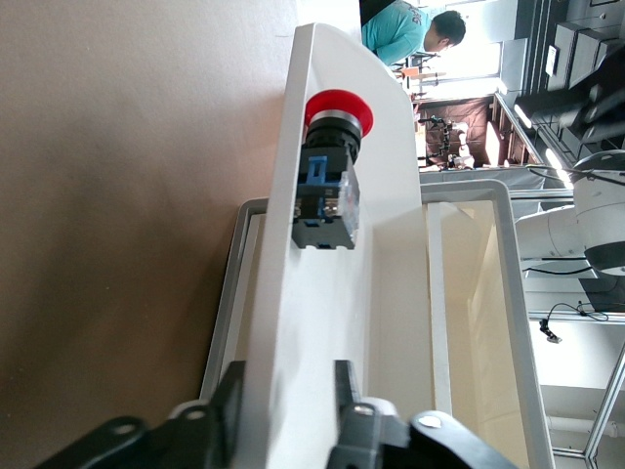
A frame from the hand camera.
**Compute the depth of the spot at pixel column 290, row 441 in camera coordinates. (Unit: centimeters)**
17.8

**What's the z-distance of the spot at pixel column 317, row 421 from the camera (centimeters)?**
21.7

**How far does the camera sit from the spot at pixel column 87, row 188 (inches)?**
9.6

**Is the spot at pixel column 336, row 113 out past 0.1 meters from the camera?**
Yes

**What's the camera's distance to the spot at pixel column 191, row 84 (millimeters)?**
355

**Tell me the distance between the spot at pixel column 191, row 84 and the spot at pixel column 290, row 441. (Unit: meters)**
0.317

